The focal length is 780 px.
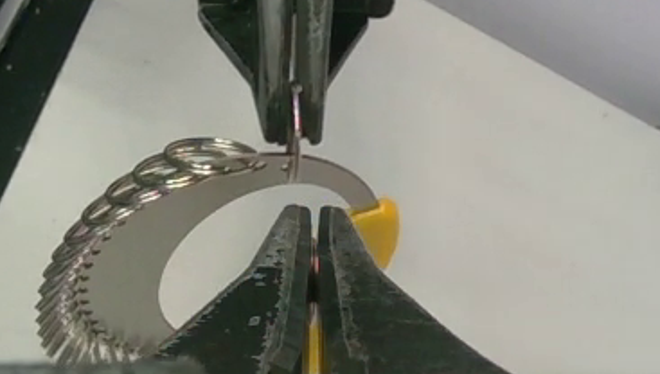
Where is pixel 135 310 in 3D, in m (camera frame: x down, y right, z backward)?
(0.031, -0.049, -0.197)

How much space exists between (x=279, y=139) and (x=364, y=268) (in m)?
0.069

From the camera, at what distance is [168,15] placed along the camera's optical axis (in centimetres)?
57.4

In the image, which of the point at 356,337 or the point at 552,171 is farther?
the point at 552,171

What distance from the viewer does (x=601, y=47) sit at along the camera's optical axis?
87.7cm

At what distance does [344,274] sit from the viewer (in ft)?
0.362

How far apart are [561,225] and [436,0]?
11.67 inches

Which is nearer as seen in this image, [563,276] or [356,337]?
[356,337]

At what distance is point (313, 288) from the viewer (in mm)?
109

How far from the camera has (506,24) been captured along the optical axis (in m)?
0.862

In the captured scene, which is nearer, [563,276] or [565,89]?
[563,276]

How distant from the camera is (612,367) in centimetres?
63.8

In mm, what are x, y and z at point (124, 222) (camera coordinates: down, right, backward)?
(8, -49, -183)

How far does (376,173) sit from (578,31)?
0.386 m

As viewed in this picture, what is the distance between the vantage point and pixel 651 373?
66.0 centimetres

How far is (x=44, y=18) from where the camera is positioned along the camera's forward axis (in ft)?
1.708

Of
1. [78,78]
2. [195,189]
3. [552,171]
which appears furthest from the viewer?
[552,171]

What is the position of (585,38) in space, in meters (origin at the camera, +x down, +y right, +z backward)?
(-0.168, 0.289, -0.867)

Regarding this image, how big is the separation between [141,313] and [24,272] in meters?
0.257

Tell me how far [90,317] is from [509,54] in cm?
67.0

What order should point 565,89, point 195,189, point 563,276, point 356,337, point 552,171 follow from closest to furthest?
point 356,337, point 195,189, point 563,276, point 552,171, point 565,89

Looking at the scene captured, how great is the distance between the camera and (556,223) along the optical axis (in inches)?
27.38

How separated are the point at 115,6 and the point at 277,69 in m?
0.419
